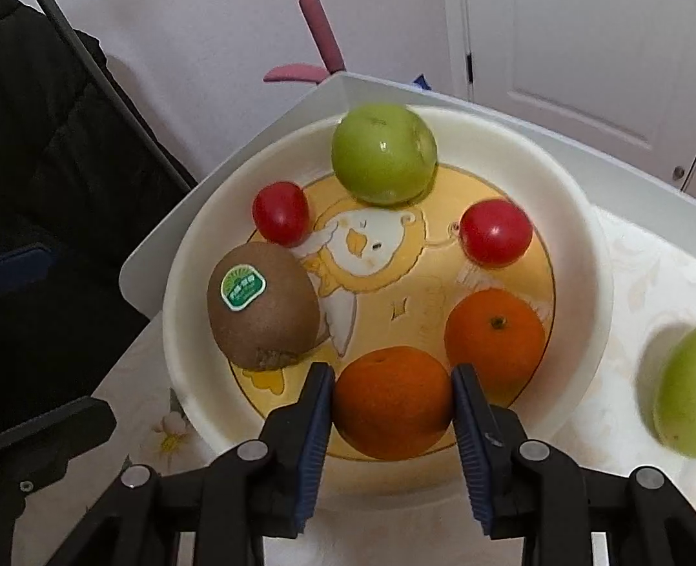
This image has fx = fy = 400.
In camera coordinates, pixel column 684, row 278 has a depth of 14.2 cm.
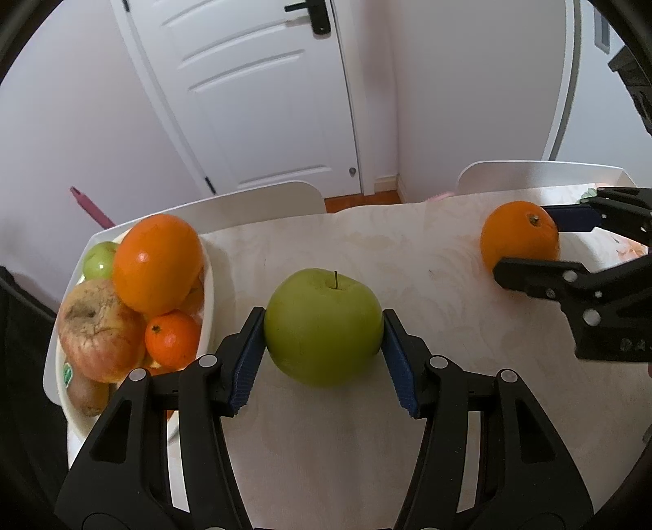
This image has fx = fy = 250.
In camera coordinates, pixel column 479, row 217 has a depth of 16.1 cm.
